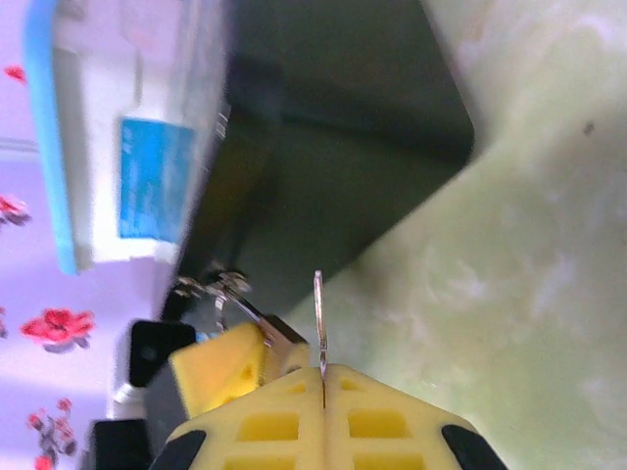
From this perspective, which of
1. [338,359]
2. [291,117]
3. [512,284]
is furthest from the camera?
[338,359]

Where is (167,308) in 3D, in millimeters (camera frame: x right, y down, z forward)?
(-83, 41, 211)

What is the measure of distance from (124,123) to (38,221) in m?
0.589

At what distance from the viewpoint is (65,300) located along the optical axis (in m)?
0.753

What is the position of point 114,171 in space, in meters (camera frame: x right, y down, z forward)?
(-0.212, -0.067, 0.397)

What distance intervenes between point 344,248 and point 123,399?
0.465 ft

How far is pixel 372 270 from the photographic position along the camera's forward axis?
0.651 feet

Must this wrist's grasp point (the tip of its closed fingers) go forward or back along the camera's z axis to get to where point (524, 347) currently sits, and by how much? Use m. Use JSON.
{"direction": "forward", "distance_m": 0.031}

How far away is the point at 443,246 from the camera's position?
0.156 meters

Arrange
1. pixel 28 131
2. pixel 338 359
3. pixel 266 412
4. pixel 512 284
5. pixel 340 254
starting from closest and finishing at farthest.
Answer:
pixel 266 412 → pixel 512 284 → pixel 340 254 → pixel 338 359 → pixel 28 131

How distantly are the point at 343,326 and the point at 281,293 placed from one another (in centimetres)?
4.3

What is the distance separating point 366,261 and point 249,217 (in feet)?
0.267

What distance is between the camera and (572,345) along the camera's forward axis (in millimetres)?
110

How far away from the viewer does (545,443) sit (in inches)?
4.62

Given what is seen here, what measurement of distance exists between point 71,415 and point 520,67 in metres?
0.849

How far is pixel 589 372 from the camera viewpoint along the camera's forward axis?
107 millimetres

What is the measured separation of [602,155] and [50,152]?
402 millimetres

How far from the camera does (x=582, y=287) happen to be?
0.108 m

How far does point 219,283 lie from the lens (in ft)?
0.618

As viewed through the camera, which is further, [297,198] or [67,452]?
[67,452]

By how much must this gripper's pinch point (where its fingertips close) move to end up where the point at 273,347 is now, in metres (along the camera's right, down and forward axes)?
(-0.018, 0.006, 0.054)

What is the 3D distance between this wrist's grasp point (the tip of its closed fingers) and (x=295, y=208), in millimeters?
69

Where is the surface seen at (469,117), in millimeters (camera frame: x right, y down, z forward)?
(58, -45, 144)

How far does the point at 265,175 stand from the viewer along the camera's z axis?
0.399ft

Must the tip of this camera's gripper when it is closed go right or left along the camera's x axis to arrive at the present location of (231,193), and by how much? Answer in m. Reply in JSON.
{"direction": "left", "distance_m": 0.030}

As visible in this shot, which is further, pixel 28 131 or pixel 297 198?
pixel 28 131
